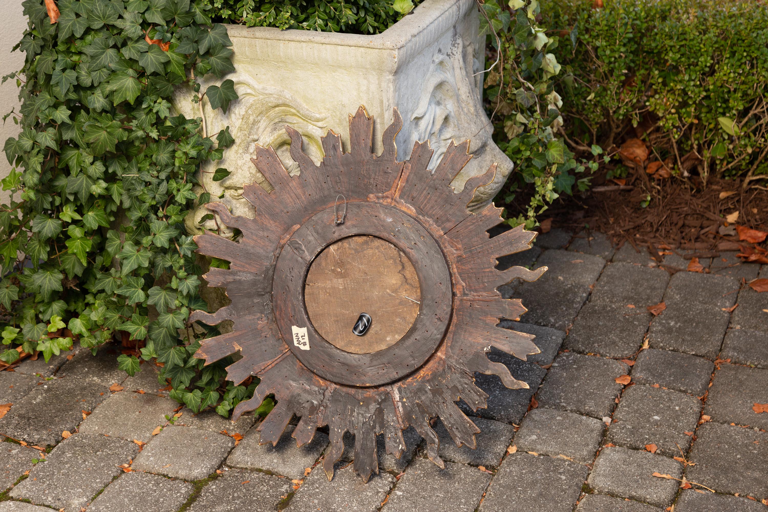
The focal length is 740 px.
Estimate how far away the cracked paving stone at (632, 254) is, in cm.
412.9
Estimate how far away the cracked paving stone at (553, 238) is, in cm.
435.9
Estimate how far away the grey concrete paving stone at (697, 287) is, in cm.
377.7
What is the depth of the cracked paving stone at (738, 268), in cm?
393.9
